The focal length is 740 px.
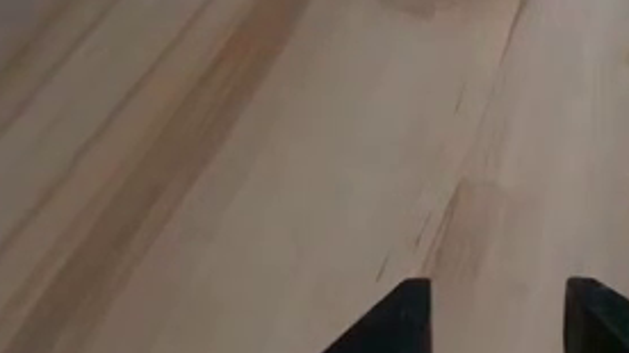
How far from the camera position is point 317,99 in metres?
0.38

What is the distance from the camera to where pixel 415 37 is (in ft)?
1.36

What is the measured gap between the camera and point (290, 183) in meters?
0.34

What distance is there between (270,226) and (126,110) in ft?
0.30

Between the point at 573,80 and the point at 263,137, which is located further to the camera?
the point at 573,80

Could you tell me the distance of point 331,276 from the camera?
314 millimetres

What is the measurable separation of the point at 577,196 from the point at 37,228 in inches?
9.56

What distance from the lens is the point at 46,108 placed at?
1.169 feet

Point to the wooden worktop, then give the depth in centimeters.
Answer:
[162,115], 36.1 centimeters

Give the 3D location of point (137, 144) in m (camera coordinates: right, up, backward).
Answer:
(-0.077, 0.014, -0.348)

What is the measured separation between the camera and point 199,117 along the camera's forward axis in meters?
0.36

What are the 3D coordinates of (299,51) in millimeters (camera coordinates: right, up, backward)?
(-6, 66, -398)

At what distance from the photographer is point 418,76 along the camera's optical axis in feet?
1.29

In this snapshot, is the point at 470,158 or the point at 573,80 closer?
the point at 470,158

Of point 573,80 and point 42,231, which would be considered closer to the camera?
point 42,231

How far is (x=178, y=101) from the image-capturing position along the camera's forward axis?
36.8cm

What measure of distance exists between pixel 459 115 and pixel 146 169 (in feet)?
0.51

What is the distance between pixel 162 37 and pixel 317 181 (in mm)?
116
